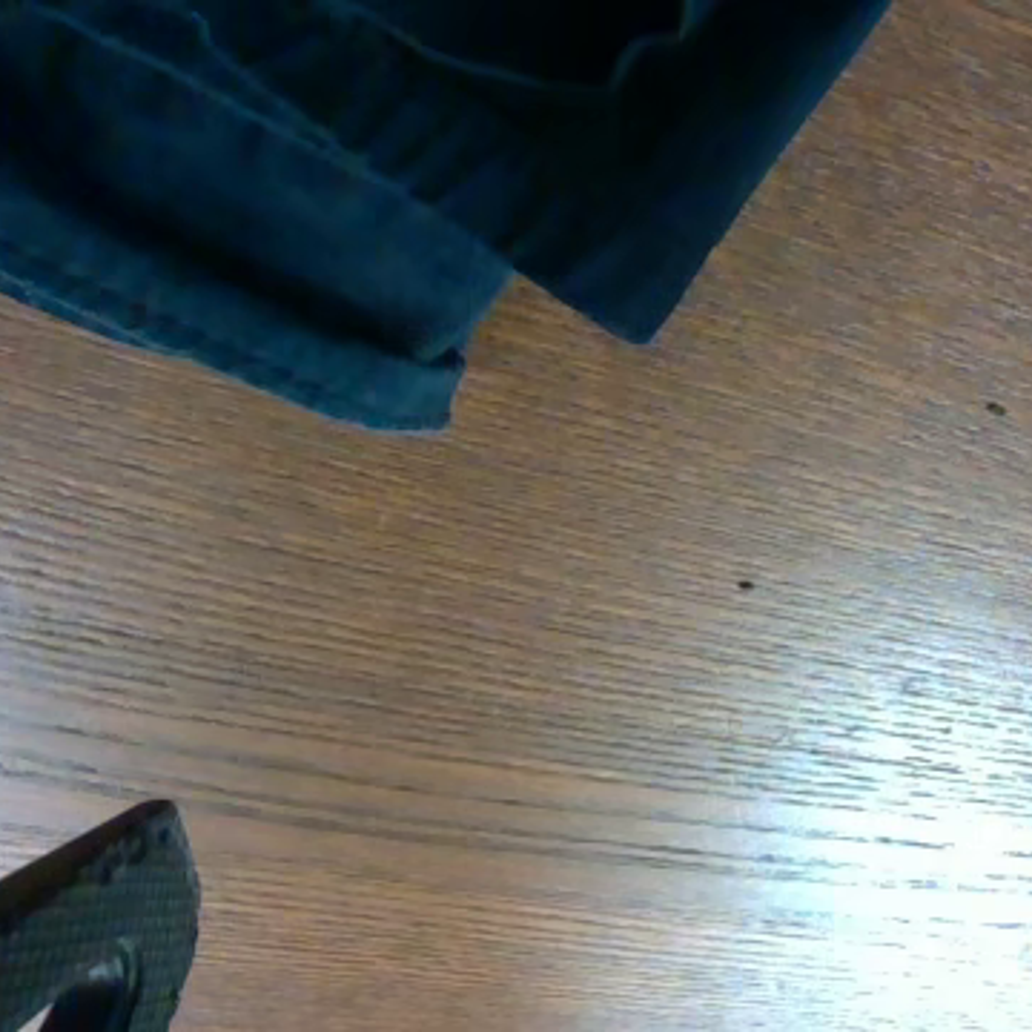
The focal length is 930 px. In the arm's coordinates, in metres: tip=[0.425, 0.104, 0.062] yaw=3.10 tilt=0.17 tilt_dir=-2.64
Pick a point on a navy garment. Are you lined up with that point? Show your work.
Navy garment: pixel (259, 182)
Where the gripper would land: (591, 566)
Error right in the image ≈ -0.038 m
Error up in the image ≈ 0.063 m
Image right, in the arm's axes = (cos(yaw), sin(yaw)) = (cos(3.10), sin(3.10)) = (-0.999, 0.042)
Image up, in the arm's axes = (-sin(yaw), cos(yaw)) = (-0.042, -0.999)
Move = error right × image right + error up × image up = -0.038 × (-0.999, 0.042) + 0.063 × (-0.042, -0.999) = (0.035, -0.065) m
Target = tip + move = (0.425, 0.104) + (0.035, -0.065) = (0.460, 0.039) m
Length of the move = √(0.035² + (-0.065)²) = 0.074 m
Lined up (within 0.02 m)? 0.074 ≥ 0.02, so no
